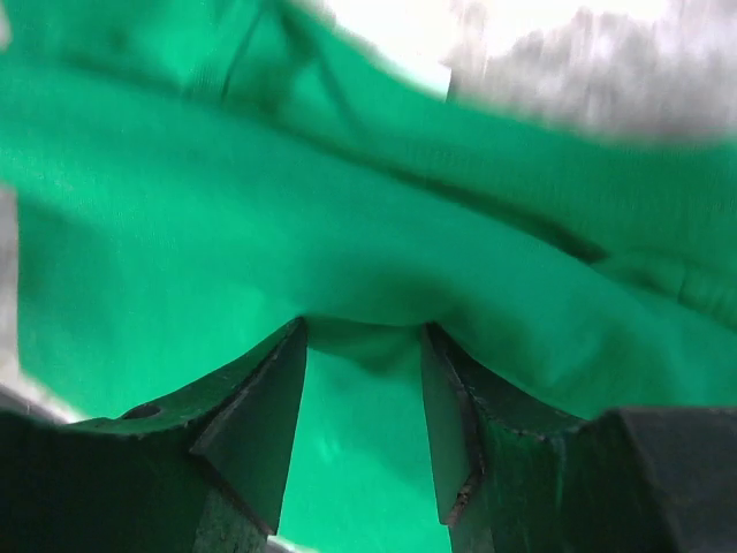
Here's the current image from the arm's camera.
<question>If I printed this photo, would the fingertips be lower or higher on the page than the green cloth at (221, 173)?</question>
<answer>Lower.</answer>
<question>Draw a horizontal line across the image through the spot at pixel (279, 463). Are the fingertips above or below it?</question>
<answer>Above.</answer>
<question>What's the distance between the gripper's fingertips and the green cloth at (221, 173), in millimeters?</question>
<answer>66 millimeters.</answer>
